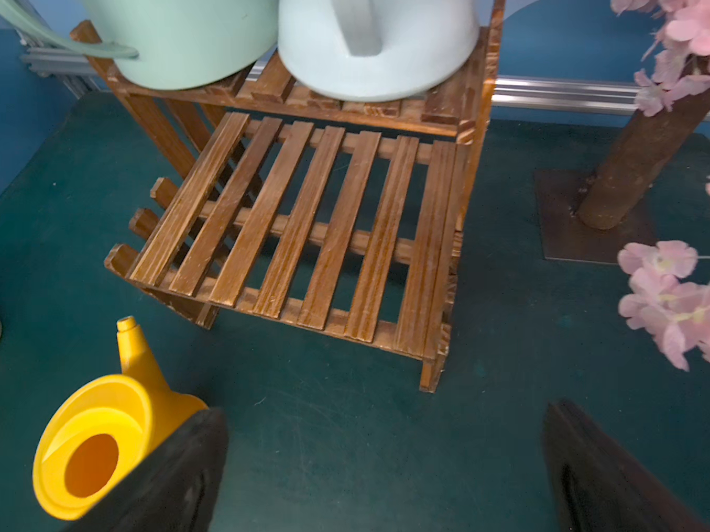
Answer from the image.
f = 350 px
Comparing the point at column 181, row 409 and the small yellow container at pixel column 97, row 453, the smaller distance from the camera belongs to the small yellow container at pixel column 97, row 453.
